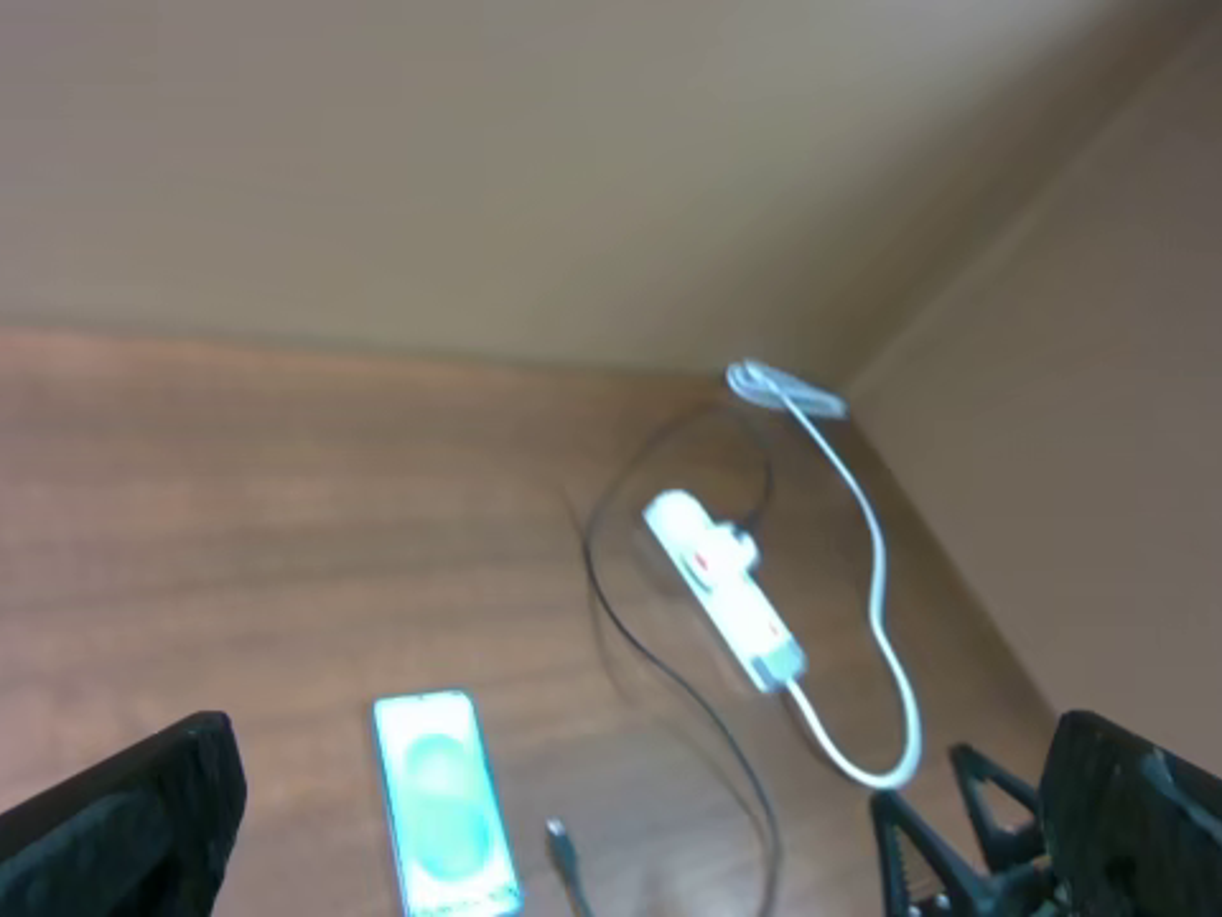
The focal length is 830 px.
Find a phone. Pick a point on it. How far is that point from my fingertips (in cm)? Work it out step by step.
Where the fingertips would meet: pixel (640, 752), depth ~ 9.5 cm
Phone: pixel (451, 849), depth ~ 51.1 cm
Ahead = object depth - fingertip depth = 51.1 - 9.5 = 41.6 cm
Right of the fingertips ~ -12.1 cm
Down from the fingertips ~ 20.8 cm
Distance = sqrt(ahead**2 + right**2 + down**2) = sqrt(41.6**2 + (-12.1)**2 + 20.8**2) = 48.1 cm
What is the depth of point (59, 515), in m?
0.517
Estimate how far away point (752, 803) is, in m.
0.656
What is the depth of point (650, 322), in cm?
90.2
